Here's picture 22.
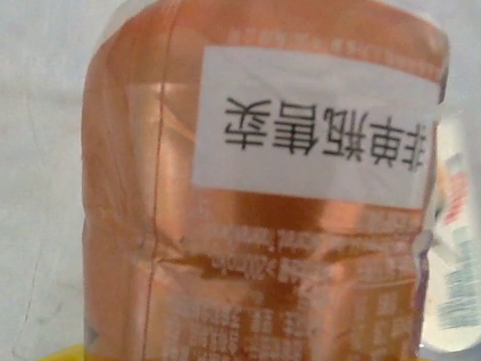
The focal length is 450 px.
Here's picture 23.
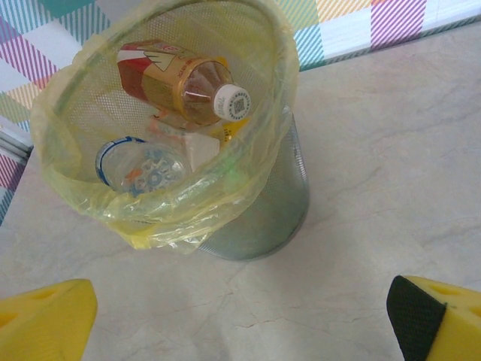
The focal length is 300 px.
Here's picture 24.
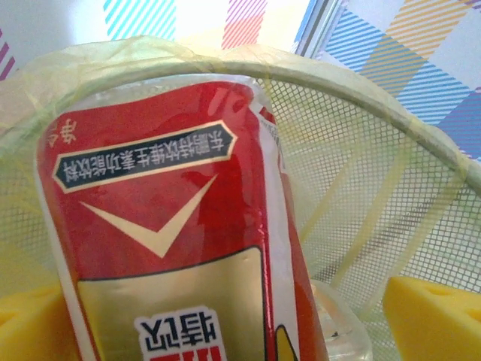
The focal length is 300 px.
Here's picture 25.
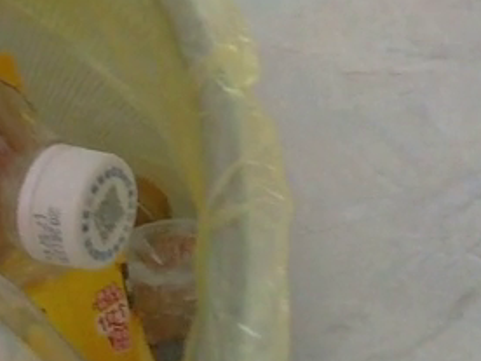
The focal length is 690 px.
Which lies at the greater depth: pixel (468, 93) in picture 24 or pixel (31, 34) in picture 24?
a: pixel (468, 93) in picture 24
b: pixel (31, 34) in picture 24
a
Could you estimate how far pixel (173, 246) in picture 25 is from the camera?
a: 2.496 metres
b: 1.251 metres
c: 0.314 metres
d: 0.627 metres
c
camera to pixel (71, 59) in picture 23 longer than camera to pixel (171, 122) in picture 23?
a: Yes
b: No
a
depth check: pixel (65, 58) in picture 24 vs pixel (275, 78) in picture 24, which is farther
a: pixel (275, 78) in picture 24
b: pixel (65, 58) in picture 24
a
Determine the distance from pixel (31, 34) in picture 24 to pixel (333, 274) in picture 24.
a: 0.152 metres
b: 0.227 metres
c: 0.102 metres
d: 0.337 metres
d
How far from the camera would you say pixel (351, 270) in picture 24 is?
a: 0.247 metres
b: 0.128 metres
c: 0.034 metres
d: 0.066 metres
a
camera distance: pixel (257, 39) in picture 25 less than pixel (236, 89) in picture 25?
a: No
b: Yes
a
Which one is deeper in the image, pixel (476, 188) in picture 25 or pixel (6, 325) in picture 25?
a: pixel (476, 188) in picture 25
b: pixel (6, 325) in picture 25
a
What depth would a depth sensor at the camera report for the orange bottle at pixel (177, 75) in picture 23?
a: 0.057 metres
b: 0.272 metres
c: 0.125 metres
b
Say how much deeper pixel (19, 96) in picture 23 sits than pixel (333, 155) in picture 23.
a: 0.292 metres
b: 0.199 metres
b
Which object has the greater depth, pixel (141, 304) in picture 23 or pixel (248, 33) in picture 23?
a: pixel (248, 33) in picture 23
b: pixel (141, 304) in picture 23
b
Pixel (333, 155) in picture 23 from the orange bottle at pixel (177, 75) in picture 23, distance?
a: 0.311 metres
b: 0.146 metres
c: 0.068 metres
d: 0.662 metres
a
